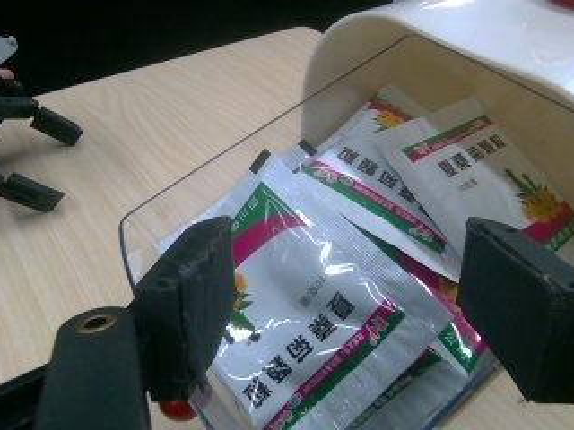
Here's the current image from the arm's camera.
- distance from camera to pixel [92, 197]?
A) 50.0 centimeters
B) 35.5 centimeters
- B) 35.5 centimeters
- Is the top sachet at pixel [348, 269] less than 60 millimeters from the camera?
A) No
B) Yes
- A) No
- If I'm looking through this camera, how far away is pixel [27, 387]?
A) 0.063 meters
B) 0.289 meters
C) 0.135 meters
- A) 0.063 meters
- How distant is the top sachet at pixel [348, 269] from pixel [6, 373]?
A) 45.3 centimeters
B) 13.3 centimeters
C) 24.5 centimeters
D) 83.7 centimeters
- C) 24.5 centimeters
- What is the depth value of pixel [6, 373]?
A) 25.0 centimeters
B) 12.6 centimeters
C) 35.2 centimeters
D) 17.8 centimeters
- A) 25.0 centimeters
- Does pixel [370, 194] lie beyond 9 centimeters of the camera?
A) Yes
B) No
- A) Yes
